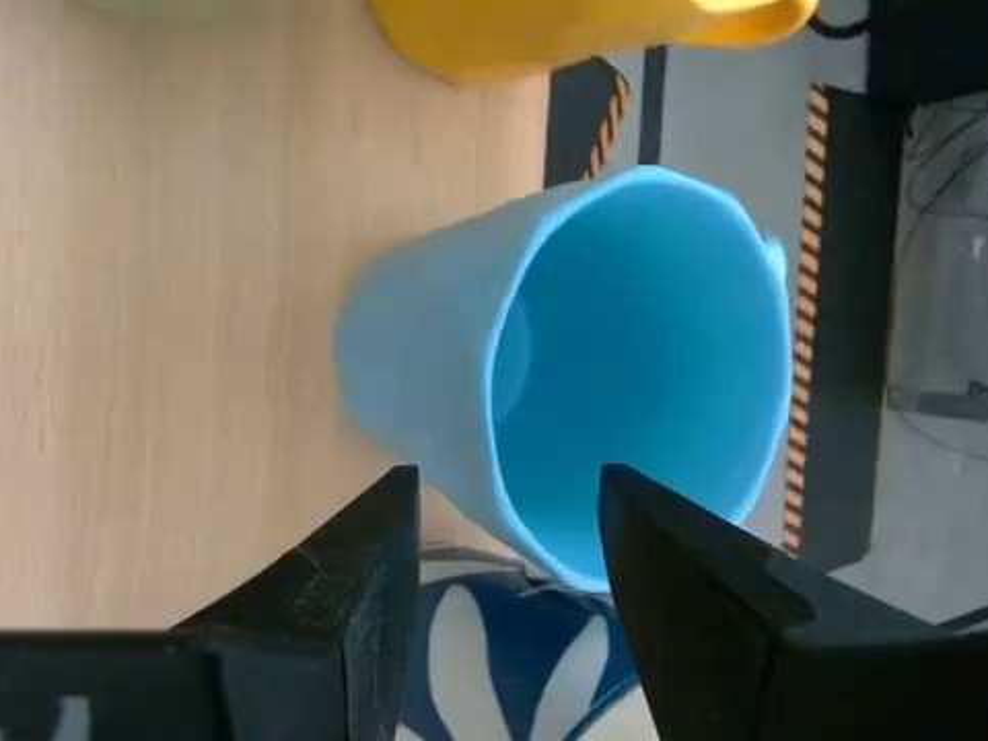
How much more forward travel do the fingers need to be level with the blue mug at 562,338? ~11 centimeters
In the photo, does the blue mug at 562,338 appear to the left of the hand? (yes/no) no
